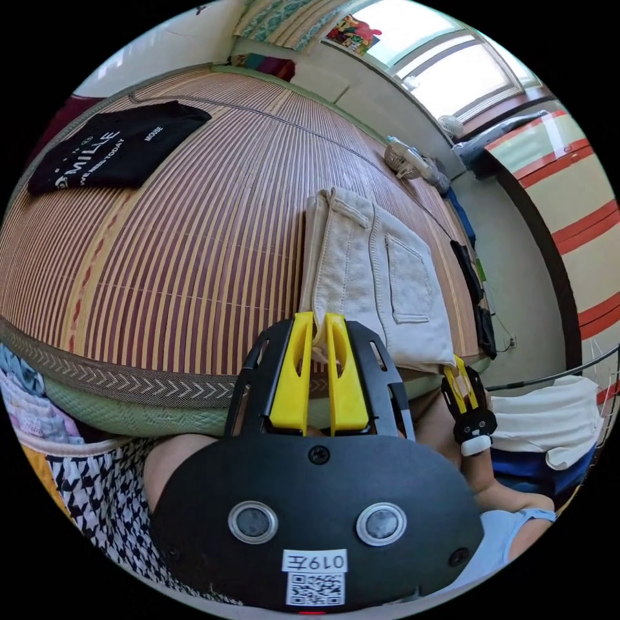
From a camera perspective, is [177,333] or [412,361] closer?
[177,333]

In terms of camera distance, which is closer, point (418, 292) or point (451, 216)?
point (418, 292)

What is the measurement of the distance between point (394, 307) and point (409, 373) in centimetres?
21.3

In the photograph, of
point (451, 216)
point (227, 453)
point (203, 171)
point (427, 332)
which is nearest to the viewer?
point (227, 453)

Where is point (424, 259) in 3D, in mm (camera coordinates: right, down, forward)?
(314, -156, 446)

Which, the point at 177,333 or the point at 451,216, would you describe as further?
the point at 451,216

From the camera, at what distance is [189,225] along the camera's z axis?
22.3cm

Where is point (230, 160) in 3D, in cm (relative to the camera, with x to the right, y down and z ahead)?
(-18.2, -34.1, 29.0)

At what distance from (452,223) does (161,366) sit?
216.0 centimetres

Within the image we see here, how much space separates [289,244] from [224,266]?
122 mm

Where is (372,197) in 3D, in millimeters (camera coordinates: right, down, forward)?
(200, -402, 528)

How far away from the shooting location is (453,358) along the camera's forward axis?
1.407 feet

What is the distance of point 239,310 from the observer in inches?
9.64

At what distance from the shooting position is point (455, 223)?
144.0 cm

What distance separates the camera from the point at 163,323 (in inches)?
7.17

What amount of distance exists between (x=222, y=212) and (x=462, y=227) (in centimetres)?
236.1

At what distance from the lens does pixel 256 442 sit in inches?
1.96

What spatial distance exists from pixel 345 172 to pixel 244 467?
697 mm

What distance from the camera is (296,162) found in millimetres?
390

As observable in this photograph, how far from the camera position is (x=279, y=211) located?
316 mm

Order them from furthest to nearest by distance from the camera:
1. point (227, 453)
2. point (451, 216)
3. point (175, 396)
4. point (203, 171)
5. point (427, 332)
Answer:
1. point (451, 216)
2. point (427, 332)
3. point (203, 171)
4. point (175, 396)
5. point (227, 453)

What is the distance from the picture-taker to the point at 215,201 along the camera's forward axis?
0.831ft

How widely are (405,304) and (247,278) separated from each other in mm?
315
